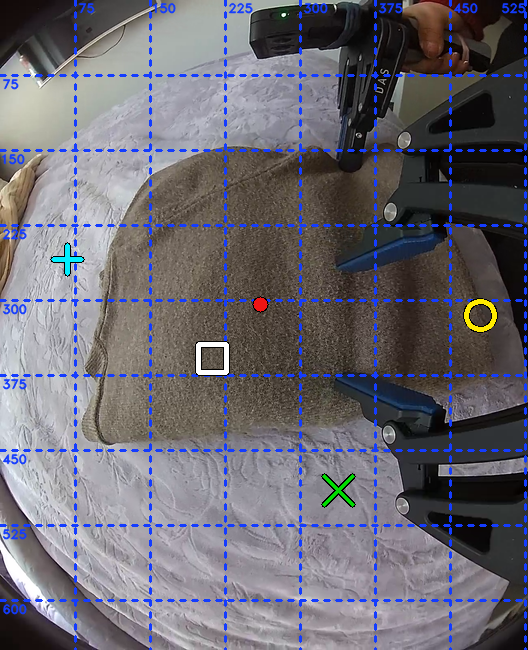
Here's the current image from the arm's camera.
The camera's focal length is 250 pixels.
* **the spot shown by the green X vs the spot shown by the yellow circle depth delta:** 2.1 cm
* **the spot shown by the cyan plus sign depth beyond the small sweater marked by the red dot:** 9.7 cm
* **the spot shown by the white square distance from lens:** 13.3 cm
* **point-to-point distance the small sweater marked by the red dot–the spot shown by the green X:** 12.7 cm
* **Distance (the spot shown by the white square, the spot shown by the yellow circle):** 15.7 cm
